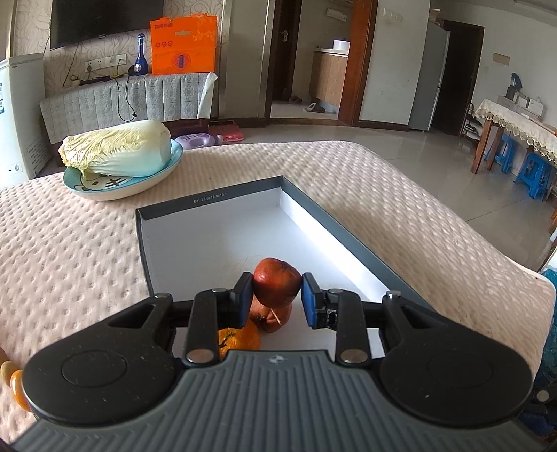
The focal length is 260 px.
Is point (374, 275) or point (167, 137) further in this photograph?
point (167, 137)

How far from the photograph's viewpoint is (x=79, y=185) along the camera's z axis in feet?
1.020

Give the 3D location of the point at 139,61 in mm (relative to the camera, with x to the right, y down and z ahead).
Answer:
(-958, -1080, 1367)

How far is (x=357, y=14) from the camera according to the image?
6.204 ft

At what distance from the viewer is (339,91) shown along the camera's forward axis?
2.718 metres

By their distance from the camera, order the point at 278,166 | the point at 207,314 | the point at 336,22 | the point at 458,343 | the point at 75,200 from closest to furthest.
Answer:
the point at 458,343
the point at 207,314
the point at 75,200
the point at 278,166
the point at 336,22

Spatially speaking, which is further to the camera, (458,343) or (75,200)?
(75,200)

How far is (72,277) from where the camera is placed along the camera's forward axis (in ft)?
0.650

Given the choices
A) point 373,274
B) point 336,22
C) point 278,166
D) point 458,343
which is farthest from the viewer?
point 336,22

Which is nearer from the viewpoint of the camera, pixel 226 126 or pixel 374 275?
pixel 374 275

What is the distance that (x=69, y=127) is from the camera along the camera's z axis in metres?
1.209

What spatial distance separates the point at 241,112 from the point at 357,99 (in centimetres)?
118.5

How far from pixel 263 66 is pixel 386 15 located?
1.426 meters

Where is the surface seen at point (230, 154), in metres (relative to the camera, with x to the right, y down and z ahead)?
(-0.085, -0.115, 0.453)

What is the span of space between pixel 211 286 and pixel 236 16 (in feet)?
6.743

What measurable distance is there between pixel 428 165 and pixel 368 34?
1.366 meters

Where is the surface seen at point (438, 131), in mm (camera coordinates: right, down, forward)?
(2453, -1329, 3271)

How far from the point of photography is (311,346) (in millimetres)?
180

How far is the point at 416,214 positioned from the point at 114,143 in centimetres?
45.0

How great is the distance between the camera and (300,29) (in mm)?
2719

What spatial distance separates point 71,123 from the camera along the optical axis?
3.952 ft

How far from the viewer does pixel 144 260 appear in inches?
7.32

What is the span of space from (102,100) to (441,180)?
8.303 feet
